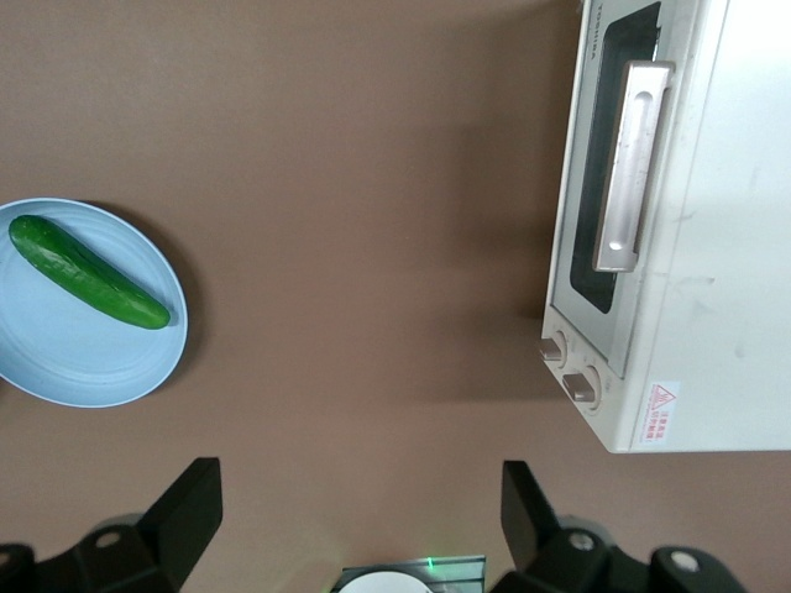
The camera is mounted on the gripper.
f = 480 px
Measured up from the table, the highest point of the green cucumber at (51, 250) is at 0.041 m.
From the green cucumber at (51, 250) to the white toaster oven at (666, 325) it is 0.527 m.
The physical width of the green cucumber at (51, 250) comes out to 0.041 m.
